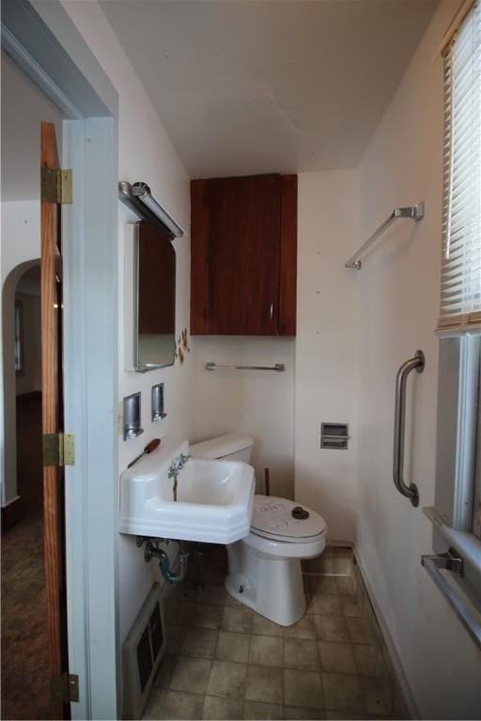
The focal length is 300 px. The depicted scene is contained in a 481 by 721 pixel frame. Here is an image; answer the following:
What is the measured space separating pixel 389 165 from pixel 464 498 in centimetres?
131

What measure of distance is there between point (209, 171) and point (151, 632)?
2323mm

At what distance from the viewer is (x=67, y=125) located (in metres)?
0.95

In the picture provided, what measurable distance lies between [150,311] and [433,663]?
1473 mm

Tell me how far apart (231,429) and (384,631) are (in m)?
1.28

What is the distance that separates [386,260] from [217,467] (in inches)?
48.5

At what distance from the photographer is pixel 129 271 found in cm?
108

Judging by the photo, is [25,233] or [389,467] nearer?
[389,467]

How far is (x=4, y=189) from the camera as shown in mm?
2006

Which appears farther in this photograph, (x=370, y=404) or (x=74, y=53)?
(x=370, y=404)

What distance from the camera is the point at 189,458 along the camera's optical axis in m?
1.48

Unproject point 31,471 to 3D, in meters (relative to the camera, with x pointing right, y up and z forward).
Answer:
(-2.20, -1.17, 3.14)

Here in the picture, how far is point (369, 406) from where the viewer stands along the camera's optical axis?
156 centimetres

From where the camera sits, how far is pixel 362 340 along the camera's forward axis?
1706mm

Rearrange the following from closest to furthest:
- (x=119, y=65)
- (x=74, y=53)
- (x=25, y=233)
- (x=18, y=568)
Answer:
(x=74, y=53) < (x=119, y=65) < (x=18, y=568) < (x=25, y=233)

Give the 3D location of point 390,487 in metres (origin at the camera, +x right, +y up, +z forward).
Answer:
(0.64, -0.54, 1.27)

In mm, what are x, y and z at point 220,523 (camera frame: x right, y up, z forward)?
(-68, -550, 1008)

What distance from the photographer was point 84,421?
98cm

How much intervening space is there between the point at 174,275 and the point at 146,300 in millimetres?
395

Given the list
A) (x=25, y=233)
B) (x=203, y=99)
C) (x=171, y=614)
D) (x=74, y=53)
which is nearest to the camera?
(x=74, y=53)

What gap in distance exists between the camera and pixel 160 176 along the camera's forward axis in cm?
141

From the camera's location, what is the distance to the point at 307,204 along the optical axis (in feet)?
6.03

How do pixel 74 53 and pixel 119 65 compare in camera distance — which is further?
pixel 119 65
